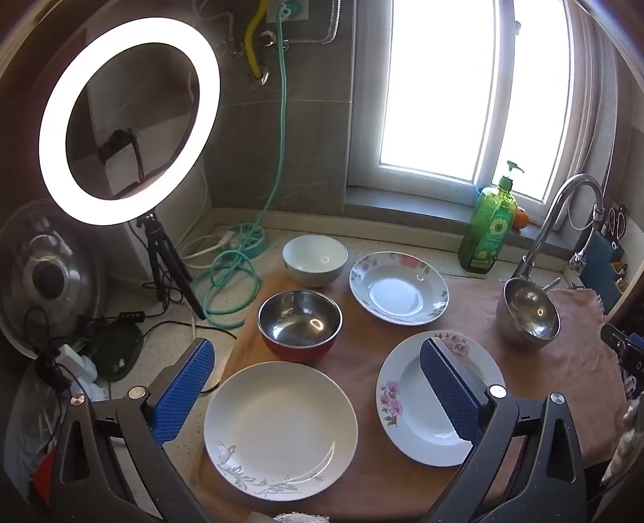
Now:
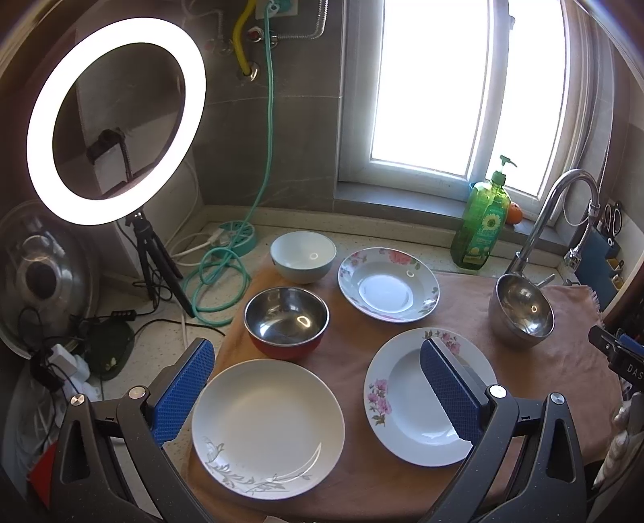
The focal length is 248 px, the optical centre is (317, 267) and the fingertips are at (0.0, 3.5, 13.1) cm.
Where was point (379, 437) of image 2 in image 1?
[392, 438]
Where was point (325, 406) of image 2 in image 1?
[337, 408]
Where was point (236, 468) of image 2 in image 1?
[247, 469]
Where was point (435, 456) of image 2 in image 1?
[447, 456]
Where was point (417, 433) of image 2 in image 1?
[429, 434]
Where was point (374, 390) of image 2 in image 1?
[386, 392]
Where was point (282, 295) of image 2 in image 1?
[295, 298]
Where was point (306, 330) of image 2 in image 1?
[318, 333]
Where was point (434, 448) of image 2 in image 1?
[447, 448]
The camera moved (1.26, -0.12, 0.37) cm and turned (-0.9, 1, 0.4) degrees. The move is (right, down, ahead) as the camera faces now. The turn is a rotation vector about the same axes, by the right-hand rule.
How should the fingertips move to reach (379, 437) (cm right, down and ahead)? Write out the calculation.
Same point in image 1: (392, 438)
Lens distortion: too large to triangulate
Estimated depth ≈ 22.6 cm
Right of the camera ≈ 7.0 cm
Down from the camera ≈ 19.3 cm
Offset = (right, down, depth) - fingertips = (7.0, 19.3, 22.6) - (0.0, 3.5, 13.1) = (7.0, 15.8, 9.5) cm
Is that point where the fingertips would close? no
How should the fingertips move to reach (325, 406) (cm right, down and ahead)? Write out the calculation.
Same point in image 1: (337, 408)
Lens distortion: too large to triangulate
Estimated depth ≈ 26.2 cm
Right of the camera ≈ 0.8 cm
Down from the camera ≈ 16.6 cm
Offset = (right, down, depth) - fingertips = (0.8, 16.6, 26.2) - (0.0, 3.5, 13.1) = (0.8, 13.1, 13.1) cm
Is that point where the fingertips would close? no
